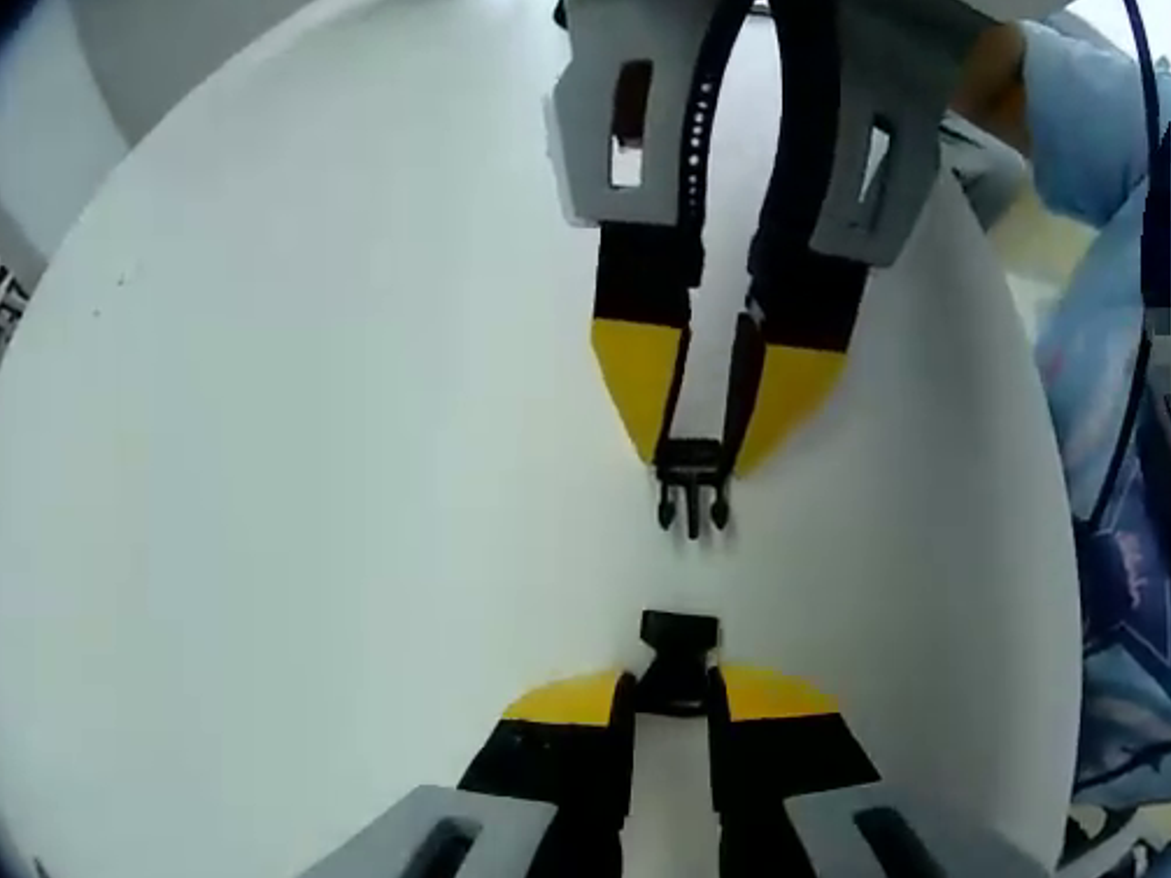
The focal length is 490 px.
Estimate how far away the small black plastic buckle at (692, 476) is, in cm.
14.2
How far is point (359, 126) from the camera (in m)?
0.238
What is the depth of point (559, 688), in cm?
9.3
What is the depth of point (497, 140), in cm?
22.0
